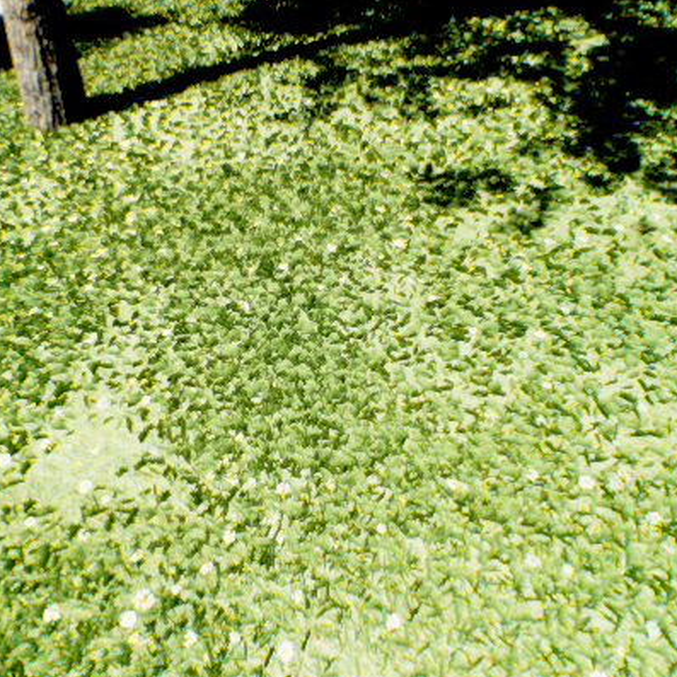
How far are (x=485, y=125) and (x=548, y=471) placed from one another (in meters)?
4.90

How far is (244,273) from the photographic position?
4.71 metres

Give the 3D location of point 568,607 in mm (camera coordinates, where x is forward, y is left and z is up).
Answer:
(2966, -1155, -1369)

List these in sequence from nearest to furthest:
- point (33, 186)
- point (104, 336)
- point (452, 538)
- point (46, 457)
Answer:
point (452, 538) → point (46, 457) → point (104, 336) → point (33, 186)

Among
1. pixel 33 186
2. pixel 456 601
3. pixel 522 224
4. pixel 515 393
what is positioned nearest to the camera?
pixel 456 601

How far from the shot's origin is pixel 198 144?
6.51 metres

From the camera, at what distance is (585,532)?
3.21 meters

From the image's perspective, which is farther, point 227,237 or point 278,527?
point 227,237

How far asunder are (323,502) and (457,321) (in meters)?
1.91

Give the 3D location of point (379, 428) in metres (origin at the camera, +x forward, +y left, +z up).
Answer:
(3.63, -0.25, -0.59)

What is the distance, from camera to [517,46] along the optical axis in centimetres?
891

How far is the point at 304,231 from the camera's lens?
5.16 metres

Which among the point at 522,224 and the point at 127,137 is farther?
the point at 127,137

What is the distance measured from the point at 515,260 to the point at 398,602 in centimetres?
324

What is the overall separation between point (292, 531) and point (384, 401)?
1.13 m

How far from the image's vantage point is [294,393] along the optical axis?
376 cm

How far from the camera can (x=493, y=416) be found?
3.79 m

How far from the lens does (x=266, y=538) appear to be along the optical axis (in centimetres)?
309

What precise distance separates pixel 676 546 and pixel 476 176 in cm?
404

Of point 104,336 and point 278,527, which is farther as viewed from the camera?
point 104,336

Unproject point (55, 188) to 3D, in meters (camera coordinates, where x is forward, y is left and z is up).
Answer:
(5.75, 3.17, 1.68)

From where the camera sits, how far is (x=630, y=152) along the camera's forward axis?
21.4 ft

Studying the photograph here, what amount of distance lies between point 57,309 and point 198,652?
2943 millimetres
